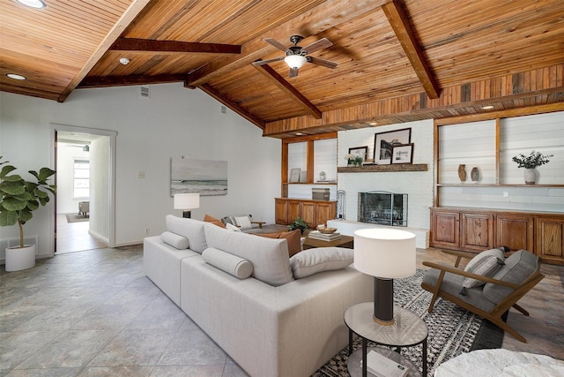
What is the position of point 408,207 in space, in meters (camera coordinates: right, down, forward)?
(2.79, 0.43, 5.96)

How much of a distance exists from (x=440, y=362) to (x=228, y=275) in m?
1.66

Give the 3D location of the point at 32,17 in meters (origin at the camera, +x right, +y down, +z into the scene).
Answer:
(-2.22, -1.52, 2.40)

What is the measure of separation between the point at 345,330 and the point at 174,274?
1.76m

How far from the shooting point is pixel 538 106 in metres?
4.61

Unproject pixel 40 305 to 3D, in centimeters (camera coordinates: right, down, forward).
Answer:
(-254, 123, 284)

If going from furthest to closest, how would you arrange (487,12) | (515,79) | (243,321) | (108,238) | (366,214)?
(366,214), (108,238), (515,79), (487,12), (243,321)

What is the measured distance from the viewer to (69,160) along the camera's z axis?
10484 millimetres

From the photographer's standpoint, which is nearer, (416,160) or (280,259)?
(280,259)

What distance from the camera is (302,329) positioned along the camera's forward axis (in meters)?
1.70

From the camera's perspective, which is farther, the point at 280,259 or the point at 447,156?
the point at 447,156

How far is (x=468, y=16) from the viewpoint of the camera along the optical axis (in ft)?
11.3

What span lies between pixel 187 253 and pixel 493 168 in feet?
18.6

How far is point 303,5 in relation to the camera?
3404 mm

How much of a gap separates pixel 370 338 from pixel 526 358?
700 millimetres

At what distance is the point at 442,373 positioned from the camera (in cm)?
119

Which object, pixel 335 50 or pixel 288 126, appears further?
pixel 288 126

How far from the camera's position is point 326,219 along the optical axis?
7.23 meters

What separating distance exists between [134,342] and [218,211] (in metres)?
5.01

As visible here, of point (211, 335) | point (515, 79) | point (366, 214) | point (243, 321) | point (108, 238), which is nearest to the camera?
point (243, 321)

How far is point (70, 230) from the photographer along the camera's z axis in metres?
7.10

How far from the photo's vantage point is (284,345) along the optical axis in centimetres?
159

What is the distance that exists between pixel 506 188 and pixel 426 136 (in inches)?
67.5
